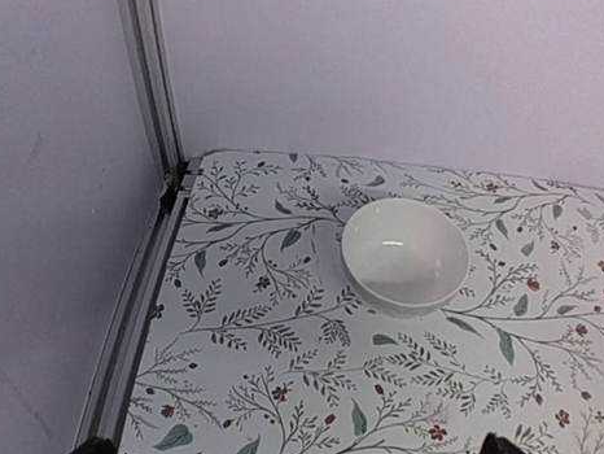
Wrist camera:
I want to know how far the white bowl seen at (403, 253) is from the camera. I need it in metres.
0.420 m
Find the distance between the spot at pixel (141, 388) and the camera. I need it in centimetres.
35.0 cm
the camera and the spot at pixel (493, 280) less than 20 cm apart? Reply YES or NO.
NO
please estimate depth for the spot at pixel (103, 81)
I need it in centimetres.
38.1 cm
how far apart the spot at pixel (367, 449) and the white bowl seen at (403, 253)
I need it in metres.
0.187 m
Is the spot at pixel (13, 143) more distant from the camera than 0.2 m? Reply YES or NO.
YES
